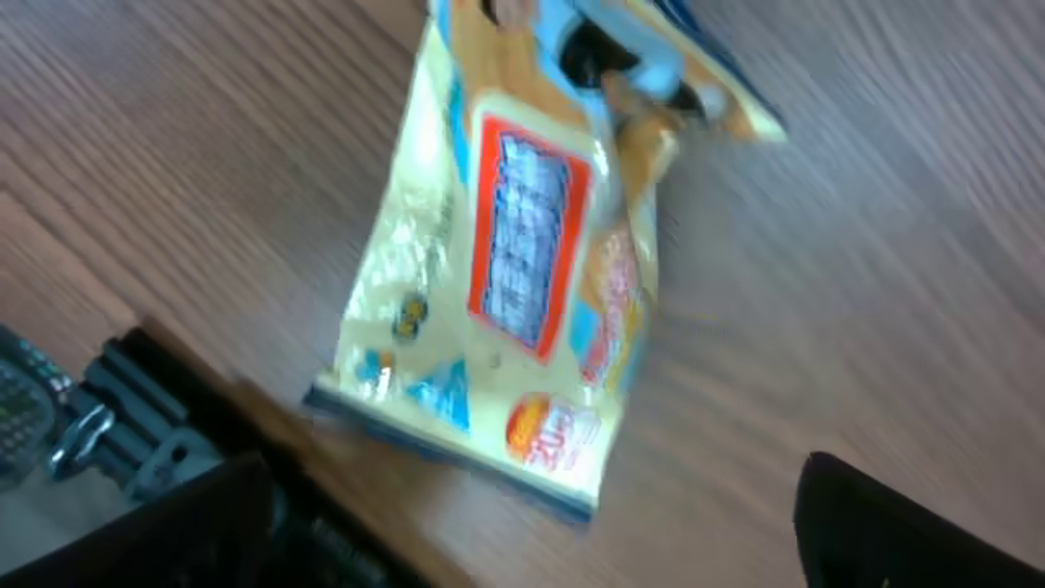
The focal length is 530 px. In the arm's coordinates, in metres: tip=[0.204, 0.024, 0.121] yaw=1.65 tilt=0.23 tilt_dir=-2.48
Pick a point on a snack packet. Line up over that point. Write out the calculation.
Snack packet: pixel (523, 263)
Where the gripper would land: (557, 320)
Error right in the picture ≈ -0.013 m
Error up in the picture ≈ 0.020 m
Picture right, in the arm's axes = (cos(yaw), sin(yaw)) = (cos(1.65), sin(1.65)) = (-0.079, 0.997)
Picture up, in the arm's axes = (-sin(yaw), cos(yaw)) = (-0.997, -0.079)
Move = error right × picture right + error up × picture up = -0.013 × (-0.079, 0.997) + 0.020 × (-0.997, -0.079) = (-0.019, -0.015) m
Goal = tip + move = (0.204, 0.024) + (-0.019, -0.015) = (0.185, 0.009) m
Length of the move = √((-0.019)² + (-0.015)²) = 0.024 m
Lined up already (within 0.02 m)? 0.024 ≥ 0.02, so no
